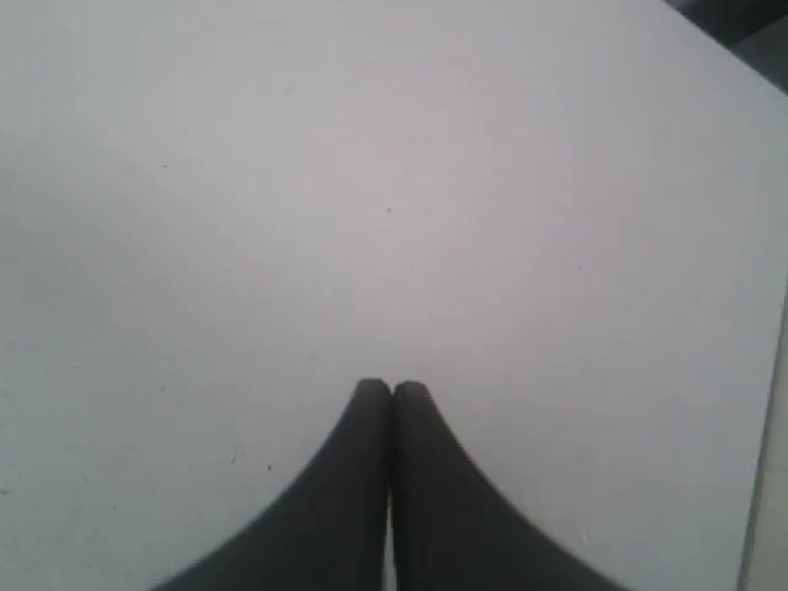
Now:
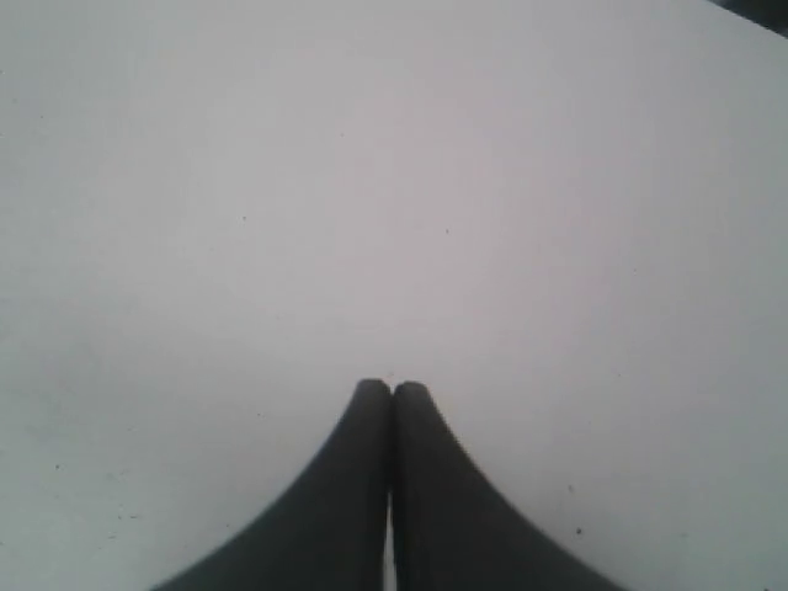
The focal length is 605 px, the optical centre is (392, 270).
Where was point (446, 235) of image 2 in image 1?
[382, 214]
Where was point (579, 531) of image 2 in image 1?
hidden
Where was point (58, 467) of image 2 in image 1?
out of view
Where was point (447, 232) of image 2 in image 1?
[384, 210]
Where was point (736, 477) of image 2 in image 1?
[629, 487]
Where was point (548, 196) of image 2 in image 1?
[491, 187]
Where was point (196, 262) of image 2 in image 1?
[98, 207]
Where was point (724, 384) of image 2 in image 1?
[630, 396]
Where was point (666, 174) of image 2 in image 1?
[608, 181]
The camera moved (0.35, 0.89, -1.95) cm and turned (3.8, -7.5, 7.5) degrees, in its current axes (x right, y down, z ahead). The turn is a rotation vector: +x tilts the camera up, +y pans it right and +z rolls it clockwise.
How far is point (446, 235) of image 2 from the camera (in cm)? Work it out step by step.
Same point in image 1: (382, 214)
Lens distortion: small
Without the rotation = (382, 214) rotated by (-3.8, 7.5, -7.5) degrees = (457, 251)
Shift in y = 251 - 235 = 16 px
Pixels from centre = 251 - 270 = -19 px
Depth = (focal length × move down - pixels from centre × move ahead) / shift = (605 × 0.89 - (-19) × (-1.95)) / 16 = (538.45 - 37.05) / 16 = 501.4 / 16 = 31.3 cm
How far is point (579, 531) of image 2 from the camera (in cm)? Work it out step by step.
Same point in image 1: hidden, so can't triangulate
Estimated depth ≈ 29.0 cm
